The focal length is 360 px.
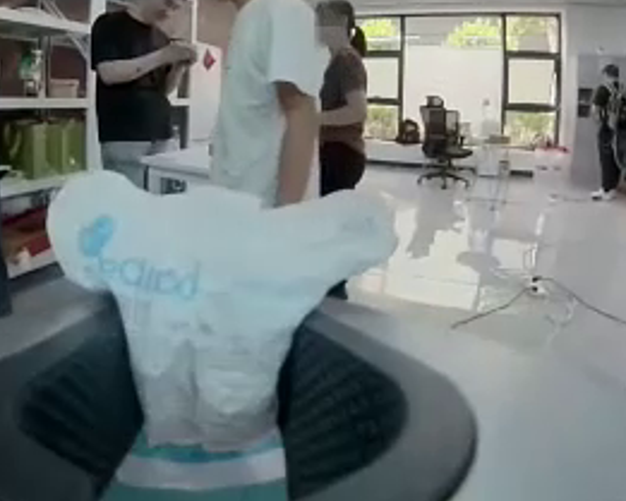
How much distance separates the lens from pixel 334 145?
62.58 inches

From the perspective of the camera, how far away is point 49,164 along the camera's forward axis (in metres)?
1.493

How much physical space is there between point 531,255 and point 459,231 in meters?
0.651

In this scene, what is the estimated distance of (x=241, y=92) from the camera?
72.7 cm

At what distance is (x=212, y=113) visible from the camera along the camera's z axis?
293.4 cm

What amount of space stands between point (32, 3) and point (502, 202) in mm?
4775

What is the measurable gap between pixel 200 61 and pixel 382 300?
2.215 metres

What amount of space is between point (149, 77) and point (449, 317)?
1.904 metres

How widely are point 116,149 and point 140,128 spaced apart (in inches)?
6.00

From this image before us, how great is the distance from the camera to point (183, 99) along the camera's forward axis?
2465mm

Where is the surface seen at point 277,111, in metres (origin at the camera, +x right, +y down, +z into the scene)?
(-0.071, -0.297, 0.746)

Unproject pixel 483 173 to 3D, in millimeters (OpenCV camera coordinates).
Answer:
(2474, -961, 5178)

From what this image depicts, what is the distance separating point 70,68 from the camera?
1.831m

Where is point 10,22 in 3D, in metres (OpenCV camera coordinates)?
(-1.395, -0.967, 1.050)

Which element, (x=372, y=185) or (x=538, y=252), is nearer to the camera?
(x=538, y=252)

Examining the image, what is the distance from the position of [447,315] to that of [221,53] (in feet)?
8.826

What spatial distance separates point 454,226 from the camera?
3.302m

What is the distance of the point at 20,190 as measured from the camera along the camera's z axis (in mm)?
1377

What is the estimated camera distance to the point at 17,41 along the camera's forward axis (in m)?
1.457
